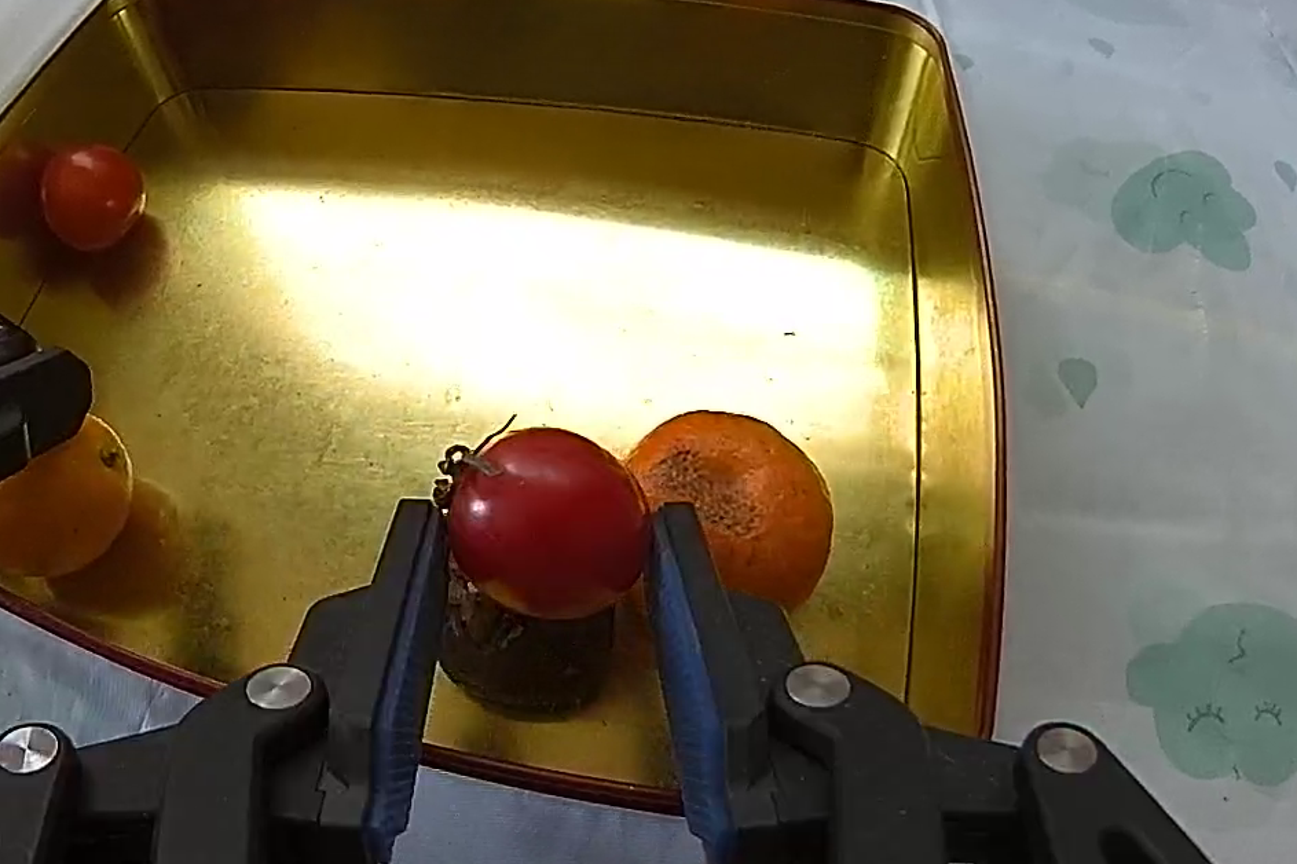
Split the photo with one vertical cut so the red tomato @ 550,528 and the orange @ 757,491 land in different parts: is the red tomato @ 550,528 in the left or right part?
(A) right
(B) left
B
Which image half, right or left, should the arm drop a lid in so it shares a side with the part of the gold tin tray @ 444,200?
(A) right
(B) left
B
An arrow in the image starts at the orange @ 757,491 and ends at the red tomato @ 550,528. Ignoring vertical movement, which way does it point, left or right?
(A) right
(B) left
B
